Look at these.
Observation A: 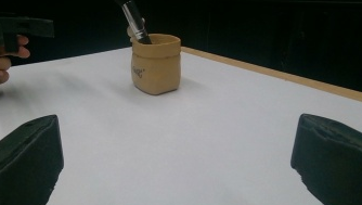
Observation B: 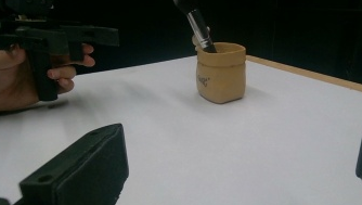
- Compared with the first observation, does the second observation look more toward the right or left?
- left
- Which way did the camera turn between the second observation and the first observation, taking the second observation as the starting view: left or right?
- right
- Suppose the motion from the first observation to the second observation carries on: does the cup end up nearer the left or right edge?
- right
